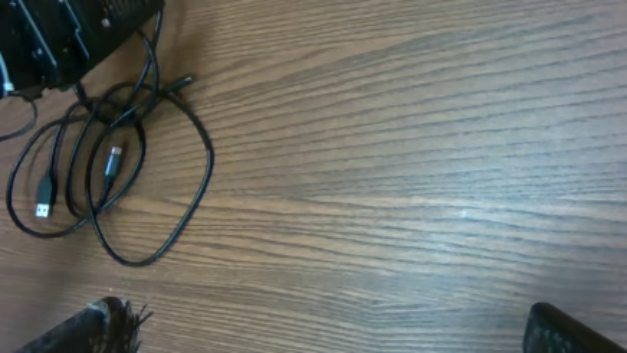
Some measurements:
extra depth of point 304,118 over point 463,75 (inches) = 2.0
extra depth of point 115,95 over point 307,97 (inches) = 3.6
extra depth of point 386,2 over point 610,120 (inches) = 2.9
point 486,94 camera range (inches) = 12.5
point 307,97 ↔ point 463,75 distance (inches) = 4.9
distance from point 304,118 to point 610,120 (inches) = 8.5
